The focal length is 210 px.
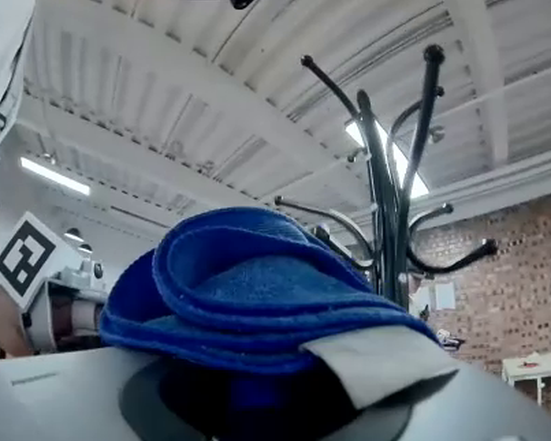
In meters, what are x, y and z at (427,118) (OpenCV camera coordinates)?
(0.143, -0.097, 0.158)

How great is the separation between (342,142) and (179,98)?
63.99 inches

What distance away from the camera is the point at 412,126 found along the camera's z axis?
1608 millimetres

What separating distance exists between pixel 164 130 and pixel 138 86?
0.575m

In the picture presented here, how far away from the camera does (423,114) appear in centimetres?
15.9

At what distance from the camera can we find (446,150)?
5.829 ft

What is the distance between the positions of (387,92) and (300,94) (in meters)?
0.711

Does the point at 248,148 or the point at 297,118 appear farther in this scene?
the point at 248,148

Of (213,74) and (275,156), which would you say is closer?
(213,74)

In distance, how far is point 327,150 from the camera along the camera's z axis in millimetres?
2084

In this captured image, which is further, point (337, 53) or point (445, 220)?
point (445, 220)

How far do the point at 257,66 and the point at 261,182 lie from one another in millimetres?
1587

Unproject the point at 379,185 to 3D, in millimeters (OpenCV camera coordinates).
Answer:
(157, -54, 292)

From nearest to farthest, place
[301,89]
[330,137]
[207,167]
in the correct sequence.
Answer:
[301,89]
[330,137]
[207,167]

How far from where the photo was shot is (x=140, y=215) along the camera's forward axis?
12.359 ft

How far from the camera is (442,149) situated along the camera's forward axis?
5.825 ft

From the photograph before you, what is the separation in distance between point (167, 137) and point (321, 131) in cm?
169.4

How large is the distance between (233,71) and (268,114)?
1.465ft

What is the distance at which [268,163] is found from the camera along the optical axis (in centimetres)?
242.8

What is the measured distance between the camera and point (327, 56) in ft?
4.005

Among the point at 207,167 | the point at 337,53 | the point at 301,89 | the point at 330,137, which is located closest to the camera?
the point at 337,53

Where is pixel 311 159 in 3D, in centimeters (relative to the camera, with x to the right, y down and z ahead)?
(34.1, -59.2, 192.9)

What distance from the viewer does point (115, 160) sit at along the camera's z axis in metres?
2.029
